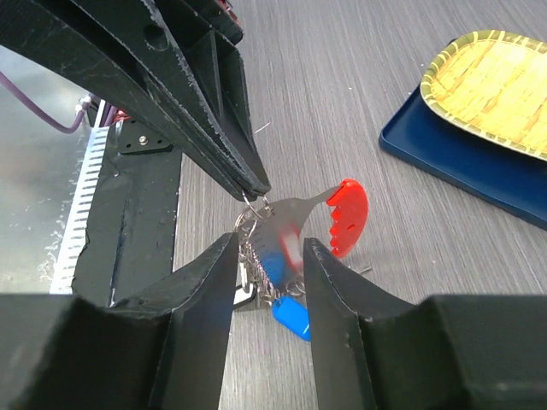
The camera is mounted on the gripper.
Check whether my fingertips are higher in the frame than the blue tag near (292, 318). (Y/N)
Y.
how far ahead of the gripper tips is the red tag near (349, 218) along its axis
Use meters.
0.051
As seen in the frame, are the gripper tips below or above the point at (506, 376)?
Above.
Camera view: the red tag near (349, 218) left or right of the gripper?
right
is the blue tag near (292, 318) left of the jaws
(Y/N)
N.
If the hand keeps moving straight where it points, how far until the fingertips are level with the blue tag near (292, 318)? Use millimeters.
20
